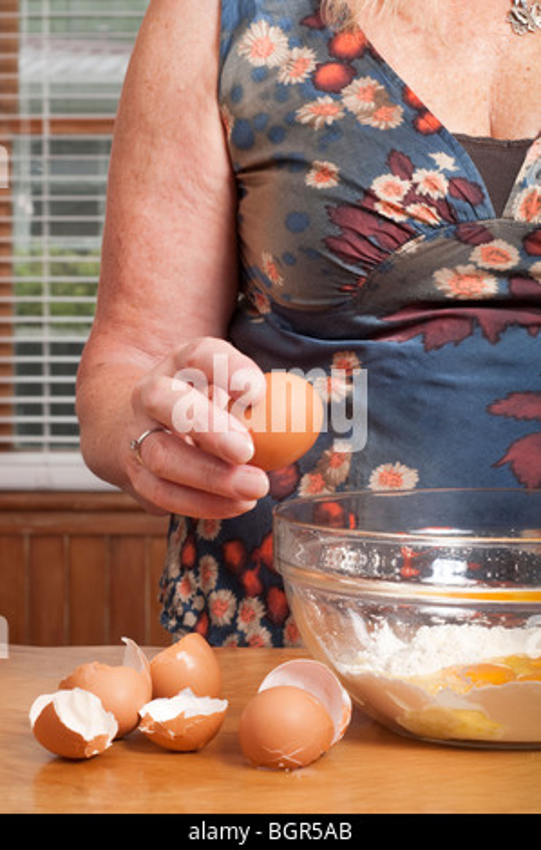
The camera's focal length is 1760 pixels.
[request] Quick one: pixel <279, 330> nearer the lens than the egg in hand located at <283, 420>?
[reply] No
[request] Work out how far pixel <283, 346> is from the camera's viewpoint. No need to be exact. Spell it out.
[reply] Thirty-nine inches
[request] Tell me the distance between the camera and pixel <360, 237>. No need to be exact. Spell it out.
[reply] Thirty-eight inches
[request] Tell me the distance between the camera and pixel <122, 230>. No need to be exact. Spell it out.
[reply] Forty inches
